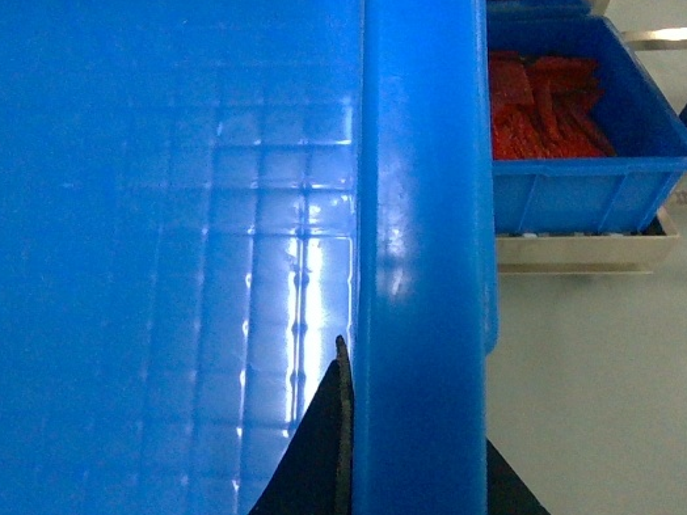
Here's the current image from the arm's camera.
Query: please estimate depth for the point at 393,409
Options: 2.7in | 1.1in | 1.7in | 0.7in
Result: 2.7in
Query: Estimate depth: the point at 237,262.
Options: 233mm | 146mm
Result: 233mm
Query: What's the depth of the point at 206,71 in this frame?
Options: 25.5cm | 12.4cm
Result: 25.5cm
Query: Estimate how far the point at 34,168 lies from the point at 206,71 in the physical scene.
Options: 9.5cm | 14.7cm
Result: 9.5cm
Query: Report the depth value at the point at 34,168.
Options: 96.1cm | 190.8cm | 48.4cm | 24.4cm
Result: 24.4cm
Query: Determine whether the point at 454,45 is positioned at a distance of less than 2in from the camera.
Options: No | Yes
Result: No
